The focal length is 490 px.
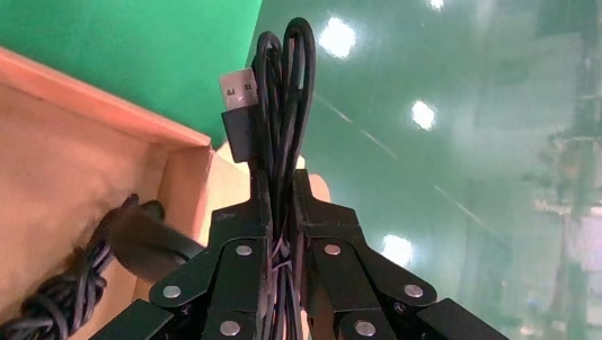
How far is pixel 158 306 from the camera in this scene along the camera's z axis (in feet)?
0.316

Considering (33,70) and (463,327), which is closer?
(463,327)

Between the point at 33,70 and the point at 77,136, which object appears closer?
the point at 33,70

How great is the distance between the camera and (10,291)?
304 millimetres

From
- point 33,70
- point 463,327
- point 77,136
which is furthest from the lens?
point 77,136

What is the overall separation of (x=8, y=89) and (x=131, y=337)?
28.7cm

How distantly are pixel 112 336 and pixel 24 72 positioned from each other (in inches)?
9.91

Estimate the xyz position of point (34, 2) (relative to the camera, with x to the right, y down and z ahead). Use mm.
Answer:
(-184, -116, 324)

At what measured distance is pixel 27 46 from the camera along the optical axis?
320mm

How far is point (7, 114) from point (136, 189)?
111mm

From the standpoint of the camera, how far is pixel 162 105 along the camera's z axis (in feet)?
1.320

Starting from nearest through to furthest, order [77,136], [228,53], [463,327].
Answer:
[463,327], [77,136], [228,53]

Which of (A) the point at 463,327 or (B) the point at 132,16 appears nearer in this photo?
(A) the point at 463,327

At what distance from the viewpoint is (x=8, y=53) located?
267 millimetres

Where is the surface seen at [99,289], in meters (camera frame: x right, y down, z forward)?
(-0.148, 0.089, 0.347)

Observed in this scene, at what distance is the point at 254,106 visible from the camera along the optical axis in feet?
0.491

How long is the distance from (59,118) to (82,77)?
0.037 m

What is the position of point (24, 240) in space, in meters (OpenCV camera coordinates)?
(-0.186, 0.047, 0.312)

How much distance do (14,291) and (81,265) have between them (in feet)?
0.155

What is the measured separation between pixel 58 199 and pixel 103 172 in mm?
40

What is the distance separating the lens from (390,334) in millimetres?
89

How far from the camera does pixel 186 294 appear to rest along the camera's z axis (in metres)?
0.100

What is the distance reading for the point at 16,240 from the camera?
30.8 cm
